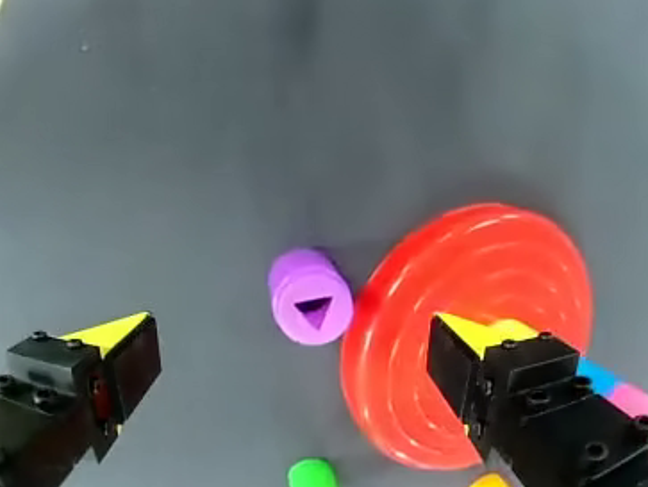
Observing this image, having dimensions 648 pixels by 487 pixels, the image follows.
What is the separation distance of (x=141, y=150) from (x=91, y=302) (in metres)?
0.091

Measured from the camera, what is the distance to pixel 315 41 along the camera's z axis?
18.0 centimetres

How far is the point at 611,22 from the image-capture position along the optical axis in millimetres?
200

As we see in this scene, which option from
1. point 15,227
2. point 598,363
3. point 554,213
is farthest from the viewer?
point 598,363

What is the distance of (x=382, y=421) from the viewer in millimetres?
187

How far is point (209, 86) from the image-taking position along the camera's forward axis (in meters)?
0.177

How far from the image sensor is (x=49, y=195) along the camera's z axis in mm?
173

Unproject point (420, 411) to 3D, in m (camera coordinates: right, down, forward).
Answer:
(0.052, 0.093, 0.188)

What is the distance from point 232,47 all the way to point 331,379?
0.620 ft

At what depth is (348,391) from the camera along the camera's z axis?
19.1 cm

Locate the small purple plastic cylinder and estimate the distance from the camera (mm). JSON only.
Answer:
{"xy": [309, 298], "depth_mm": 141}

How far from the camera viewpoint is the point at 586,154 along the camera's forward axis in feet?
0.683

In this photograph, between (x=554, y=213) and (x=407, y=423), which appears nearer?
(x=407, y=423)

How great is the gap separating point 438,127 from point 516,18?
0.339ft

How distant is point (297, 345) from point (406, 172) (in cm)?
10.9

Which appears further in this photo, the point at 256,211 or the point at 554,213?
the point at 554,213

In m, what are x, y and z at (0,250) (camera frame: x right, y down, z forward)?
(-0.201, 0.014, 0.173)

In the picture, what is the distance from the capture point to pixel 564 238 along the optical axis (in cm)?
19.1
